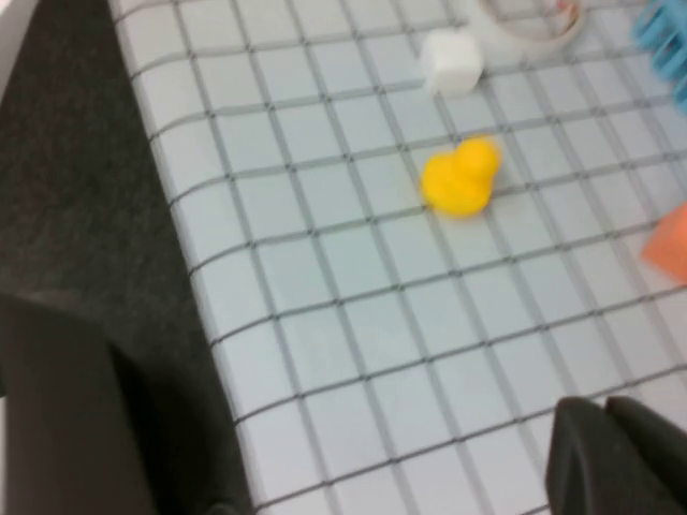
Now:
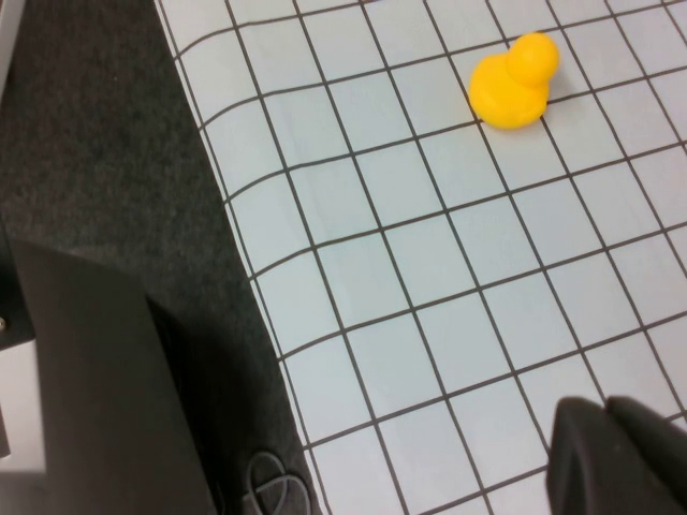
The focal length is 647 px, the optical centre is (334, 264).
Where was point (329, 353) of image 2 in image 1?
[283, 417]
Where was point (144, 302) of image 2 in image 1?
[105, 348]
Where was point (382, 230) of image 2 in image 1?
[338, 303]
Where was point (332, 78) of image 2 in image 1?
[296, 162]
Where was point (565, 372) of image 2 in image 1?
[500, 441]
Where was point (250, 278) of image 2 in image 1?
[215, 345]
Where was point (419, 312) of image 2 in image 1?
[371, 380]
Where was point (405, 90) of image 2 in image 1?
[364, 177]
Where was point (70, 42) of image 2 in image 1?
[47, 91]
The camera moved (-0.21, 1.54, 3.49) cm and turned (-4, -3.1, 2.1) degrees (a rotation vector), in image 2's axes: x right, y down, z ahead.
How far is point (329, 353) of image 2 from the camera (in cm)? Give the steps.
In image 1: (283, 417)
Lens distortion: small
Corrected for the turn = (283, 417) rotated by (4, 3.1, -2.1) degrees = (323, 371)
Shift in y = 371 - 353 = 18 px
Pixels from centre = 371 - 264 = 107 px
Depth = (focal length * move down - pixels from centre * move ahead) / shift = (647 * 1.54 - 107 * 3.49) / 18 = (996.38 - 373.43) / 18 = 622.95 / 18 = 34.6 cm
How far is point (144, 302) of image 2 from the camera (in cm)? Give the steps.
In image 1: (105, 348)
Lens distortion: small
Corrected for the turn = (105, 348) rotated by (4, 3.1, -2.1) degrees = (147, 309)
Shift in y = 309 - 302 = 7 px, too small to triangulate
Depth by eye: about 116.8 cm
